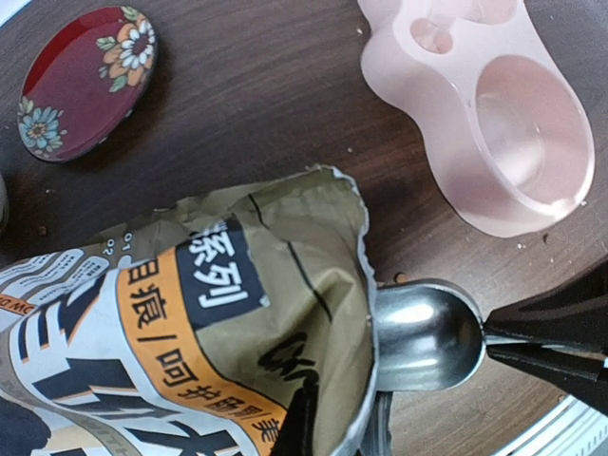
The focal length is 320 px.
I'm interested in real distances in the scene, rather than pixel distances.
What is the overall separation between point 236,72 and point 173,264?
207mm

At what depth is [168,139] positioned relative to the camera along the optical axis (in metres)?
0.225

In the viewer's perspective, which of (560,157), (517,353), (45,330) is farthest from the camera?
(560,157)

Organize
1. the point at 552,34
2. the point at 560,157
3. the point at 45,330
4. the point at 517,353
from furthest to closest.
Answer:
the point at 552,34 → the point at 560,157 → the point at 517,353 → the point at 45,330

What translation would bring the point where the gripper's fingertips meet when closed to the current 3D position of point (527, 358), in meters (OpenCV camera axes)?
(0.086, -0.004, 0.010)

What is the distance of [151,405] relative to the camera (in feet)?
0.243

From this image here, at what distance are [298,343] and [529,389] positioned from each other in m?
0.292

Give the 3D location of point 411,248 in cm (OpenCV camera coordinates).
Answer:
(7.5, 0.8, 23.1)

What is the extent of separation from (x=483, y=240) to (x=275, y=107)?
7.67 inches

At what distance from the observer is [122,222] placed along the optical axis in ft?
0.724

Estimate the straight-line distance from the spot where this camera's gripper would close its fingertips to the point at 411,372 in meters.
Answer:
0.063

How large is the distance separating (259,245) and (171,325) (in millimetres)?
30

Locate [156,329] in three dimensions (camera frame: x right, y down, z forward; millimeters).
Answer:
(-38, 22, 70)

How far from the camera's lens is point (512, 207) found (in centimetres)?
19.1

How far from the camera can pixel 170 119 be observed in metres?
0.225

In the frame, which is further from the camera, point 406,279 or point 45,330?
point 406,279

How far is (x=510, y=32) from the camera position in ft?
0.619

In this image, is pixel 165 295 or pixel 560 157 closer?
pixel 165 295

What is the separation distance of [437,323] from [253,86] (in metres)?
0.211

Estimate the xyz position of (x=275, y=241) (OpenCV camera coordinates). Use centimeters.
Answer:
(-0.9, 0.1, 8.0)

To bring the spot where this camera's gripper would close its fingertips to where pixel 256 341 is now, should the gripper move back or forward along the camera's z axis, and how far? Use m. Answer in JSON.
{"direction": "back", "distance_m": 0.025}

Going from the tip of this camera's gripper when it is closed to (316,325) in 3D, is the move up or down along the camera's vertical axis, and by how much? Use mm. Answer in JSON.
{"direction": "up", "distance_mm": 33}

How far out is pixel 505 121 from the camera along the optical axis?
23.6cm

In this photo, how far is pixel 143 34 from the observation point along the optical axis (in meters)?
0.212

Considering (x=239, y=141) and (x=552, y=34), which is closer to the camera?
(x=239, y=141)

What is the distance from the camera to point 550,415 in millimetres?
234

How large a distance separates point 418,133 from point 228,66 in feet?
0.533
